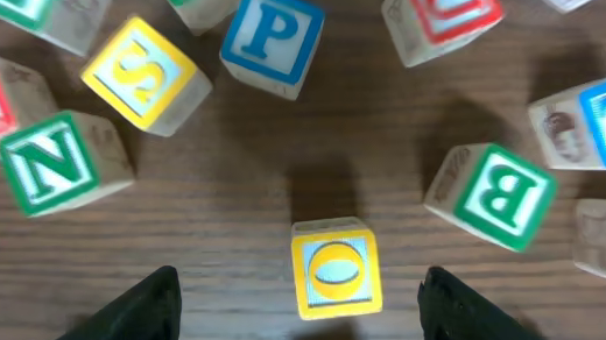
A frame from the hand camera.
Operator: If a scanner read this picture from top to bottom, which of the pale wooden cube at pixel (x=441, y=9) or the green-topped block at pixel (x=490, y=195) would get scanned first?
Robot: the pale wooden cube
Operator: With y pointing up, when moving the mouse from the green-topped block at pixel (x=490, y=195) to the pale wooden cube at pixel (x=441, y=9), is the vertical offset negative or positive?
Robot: positive
